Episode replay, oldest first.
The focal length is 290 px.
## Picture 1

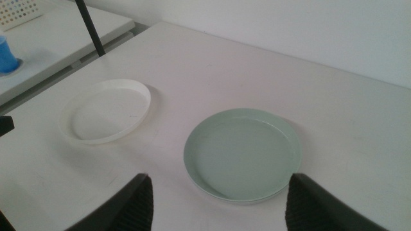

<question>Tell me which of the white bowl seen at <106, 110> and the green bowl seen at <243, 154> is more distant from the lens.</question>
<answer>The white bowl.</answer>
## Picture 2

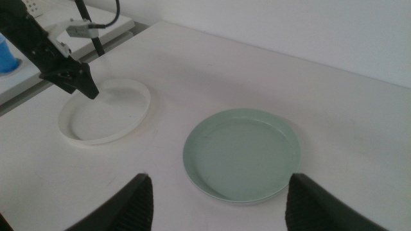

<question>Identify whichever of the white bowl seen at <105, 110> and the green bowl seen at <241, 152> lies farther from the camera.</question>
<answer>The white bowl.</answer>
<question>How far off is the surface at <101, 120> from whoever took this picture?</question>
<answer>Approximately 59.4 centimeters.</answer>
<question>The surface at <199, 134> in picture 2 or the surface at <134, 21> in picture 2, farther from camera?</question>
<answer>The surface at <134, 21> in picture 2.</answer>
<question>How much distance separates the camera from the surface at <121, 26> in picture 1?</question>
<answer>Approximately 90.4 centimeters.</answer>
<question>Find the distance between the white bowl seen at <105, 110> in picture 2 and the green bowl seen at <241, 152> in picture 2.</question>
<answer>Approximately 31.0 centimeters.</answer>
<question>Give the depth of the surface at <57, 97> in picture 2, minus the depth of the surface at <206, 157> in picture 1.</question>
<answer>19.7 centimeters.</answer>
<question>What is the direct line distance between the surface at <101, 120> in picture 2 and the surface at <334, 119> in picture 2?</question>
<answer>Approximately 44.3 centimeters.</answer>
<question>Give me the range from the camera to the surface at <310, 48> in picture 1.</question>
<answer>Approximately 63.0 centimeters.</answer>
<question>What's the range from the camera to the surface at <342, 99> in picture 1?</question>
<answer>Approximately 53.2 centimeters.</answer>
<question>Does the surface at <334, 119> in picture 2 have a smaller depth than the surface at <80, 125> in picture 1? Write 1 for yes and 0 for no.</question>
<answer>1</answer>
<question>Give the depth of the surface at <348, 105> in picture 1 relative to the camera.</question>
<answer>Approximately 51.8 centimeters.</answer>
